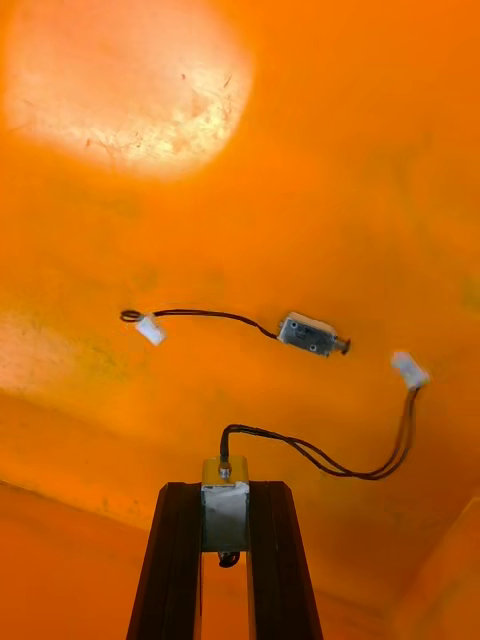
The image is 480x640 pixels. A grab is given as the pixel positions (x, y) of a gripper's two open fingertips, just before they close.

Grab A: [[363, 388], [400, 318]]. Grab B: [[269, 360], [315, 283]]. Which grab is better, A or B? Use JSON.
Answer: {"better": "B", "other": "misses"}

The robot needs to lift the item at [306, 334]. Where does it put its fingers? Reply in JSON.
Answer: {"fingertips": [[297, 367], [327, 294]]}

